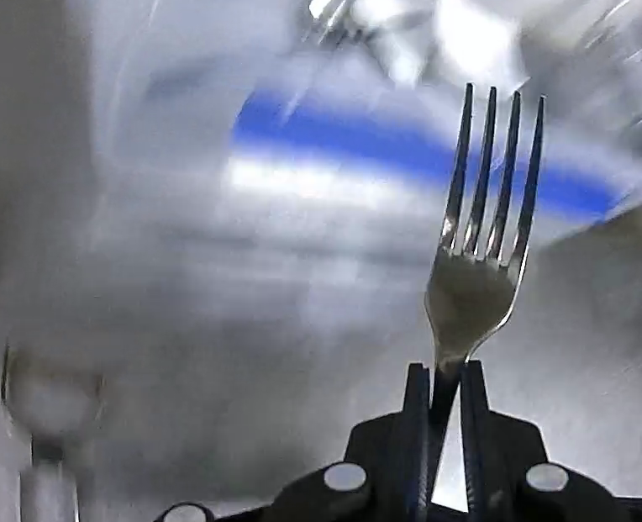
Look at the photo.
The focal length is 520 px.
How much distance separates the camera from point (180, 108)? Reply in plain English.
Somewhere near 32.9 centimetres.
How much distance separates the camera from point (160, 463)? Reply in plain English.
Somewhere near 24.4 centimetres.
How much distance separates the camera from point (546, 77)? Reply in plain English.
Somewhere near 53.5 centimetres.
How much distance separates the camera from point (380, 232)? Reply in plain English.
Somewhere near 35.4 centimetres.
How much distance separates the camera from point (387, 246)? Reply in plain English.
Somewhere near 35.2 centimetres.
How much distance separates the camera from point (563, 412)? Reply in plain English.
Somewhere near 37.9 centimetres.
